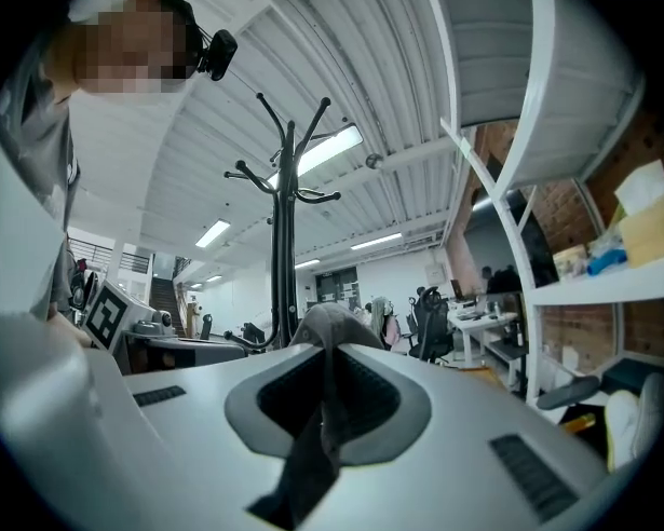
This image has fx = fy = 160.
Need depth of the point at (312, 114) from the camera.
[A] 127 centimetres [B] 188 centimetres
A
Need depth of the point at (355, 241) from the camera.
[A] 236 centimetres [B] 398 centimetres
B
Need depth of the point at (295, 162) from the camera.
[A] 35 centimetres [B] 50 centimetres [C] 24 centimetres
A
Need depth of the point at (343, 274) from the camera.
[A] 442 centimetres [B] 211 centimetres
A
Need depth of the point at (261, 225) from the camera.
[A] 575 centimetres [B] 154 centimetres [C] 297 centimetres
C
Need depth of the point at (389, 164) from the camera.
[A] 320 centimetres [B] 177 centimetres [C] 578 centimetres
B
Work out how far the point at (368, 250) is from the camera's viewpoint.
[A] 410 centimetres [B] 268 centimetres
A
